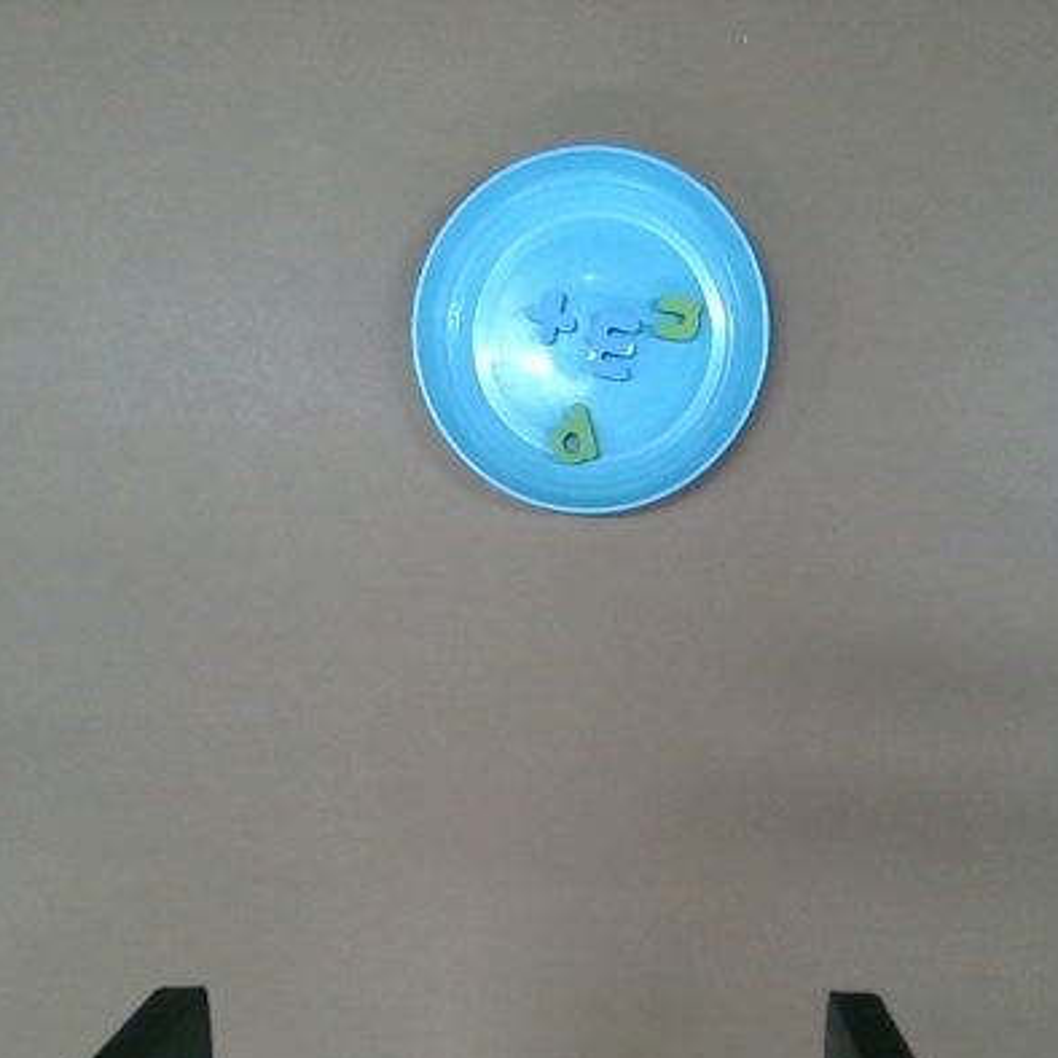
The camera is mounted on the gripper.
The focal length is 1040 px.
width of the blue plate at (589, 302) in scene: 199 millimetres
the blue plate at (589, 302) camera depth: 595 millimetres
